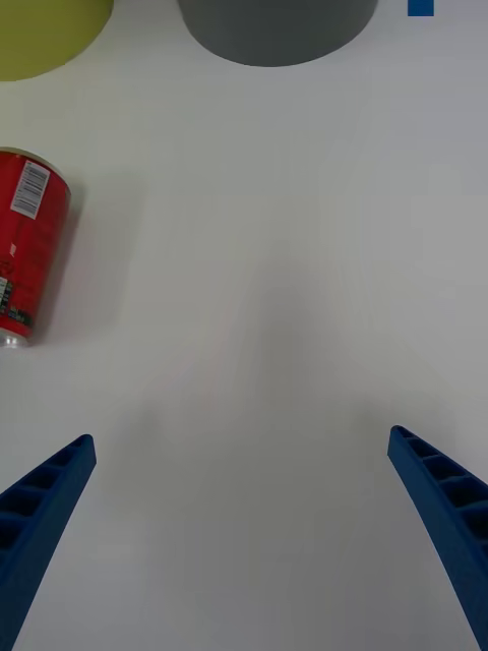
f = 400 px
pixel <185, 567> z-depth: 192mm
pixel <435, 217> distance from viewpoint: 241mm
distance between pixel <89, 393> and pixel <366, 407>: 152mm
